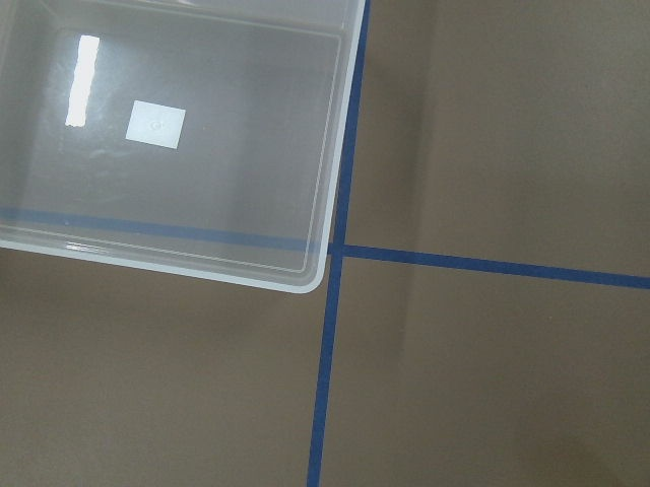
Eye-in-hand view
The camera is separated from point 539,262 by 417 millimeters.
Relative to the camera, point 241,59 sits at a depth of 411 millimeters.
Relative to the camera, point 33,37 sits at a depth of 406 millimeters.
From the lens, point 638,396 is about 407 millimeters away.
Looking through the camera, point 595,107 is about 437 millimeters away.
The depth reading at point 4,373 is 393 millimeters.
